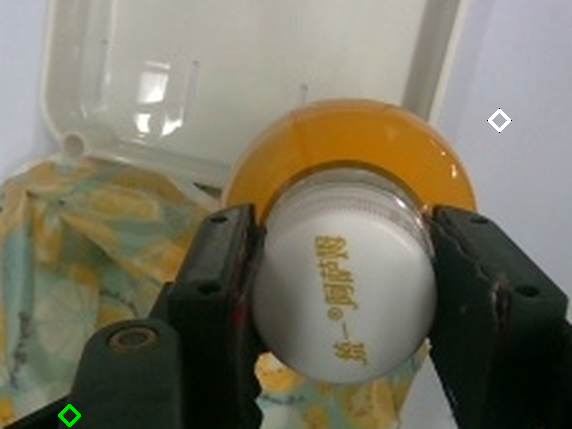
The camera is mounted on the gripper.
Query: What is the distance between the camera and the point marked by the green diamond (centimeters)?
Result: roughly 6.0 cm
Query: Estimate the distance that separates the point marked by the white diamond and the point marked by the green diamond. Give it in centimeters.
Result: roughly 29.3 cm
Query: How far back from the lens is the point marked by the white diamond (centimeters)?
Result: roughly 30.5 cm
